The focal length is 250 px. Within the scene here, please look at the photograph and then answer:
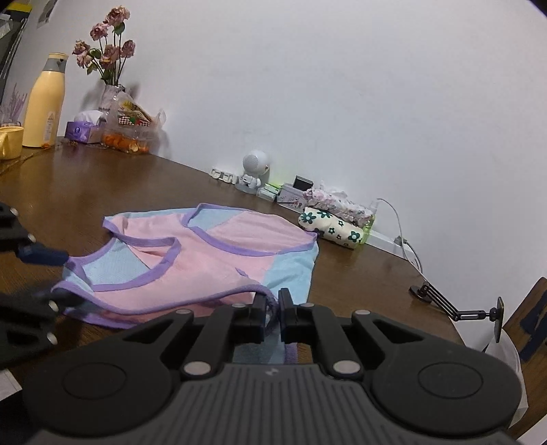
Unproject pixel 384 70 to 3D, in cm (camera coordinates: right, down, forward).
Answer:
(33.9, -50.7, 62.2)

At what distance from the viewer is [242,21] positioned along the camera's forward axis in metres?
0.677

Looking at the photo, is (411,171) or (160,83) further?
(160,83)

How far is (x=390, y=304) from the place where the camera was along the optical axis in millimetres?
385

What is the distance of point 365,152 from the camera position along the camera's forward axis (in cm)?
70.2

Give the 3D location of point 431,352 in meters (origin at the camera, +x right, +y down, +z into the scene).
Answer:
(0.043, 0.032, 0.055)

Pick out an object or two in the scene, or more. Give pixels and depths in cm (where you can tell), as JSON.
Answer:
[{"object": "yellow bottle", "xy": [43, 103]}, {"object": "black phone stand", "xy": [456, 315], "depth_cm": 39.7}]

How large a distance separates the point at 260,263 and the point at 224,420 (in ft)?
1.083

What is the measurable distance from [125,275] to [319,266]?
1.021 ft

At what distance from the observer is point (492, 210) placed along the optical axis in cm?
61.4

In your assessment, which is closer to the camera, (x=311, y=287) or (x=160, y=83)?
(x=311, y=287)

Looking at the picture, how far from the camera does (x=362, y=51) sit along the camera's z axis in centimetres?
62.2

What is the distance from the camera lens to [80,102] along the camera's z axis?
91.0 centimetres

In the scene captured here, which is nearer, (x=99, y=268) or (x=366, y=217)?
(x=99, y=268)

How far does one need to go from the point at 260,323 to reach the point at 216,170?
76.0cm

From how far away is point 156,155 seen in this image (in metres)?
0.876

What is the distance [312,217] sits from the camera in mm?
556

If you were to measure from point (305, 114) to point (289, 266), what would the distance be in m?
0.543
